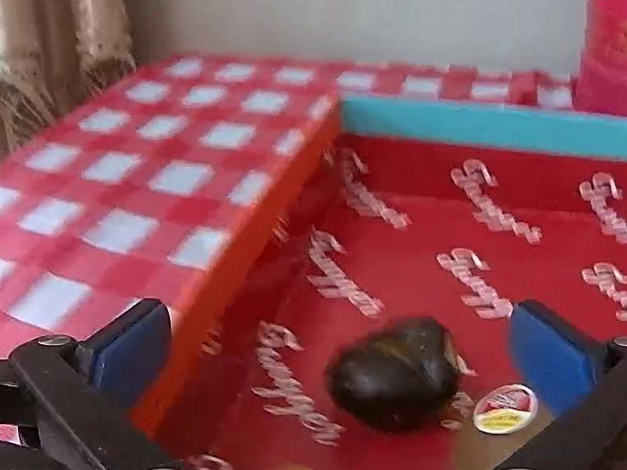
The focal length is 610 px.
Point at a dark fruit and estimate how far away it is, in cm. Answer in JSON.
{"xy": [394, 386], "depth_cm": 17.9}
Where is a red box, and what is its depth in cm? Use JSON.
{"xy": [494, 128], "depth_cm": 30.3}
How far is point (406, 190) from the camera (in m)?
0.33
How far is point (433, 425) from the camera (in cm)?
19.5
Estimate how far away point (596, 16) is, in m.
0.41
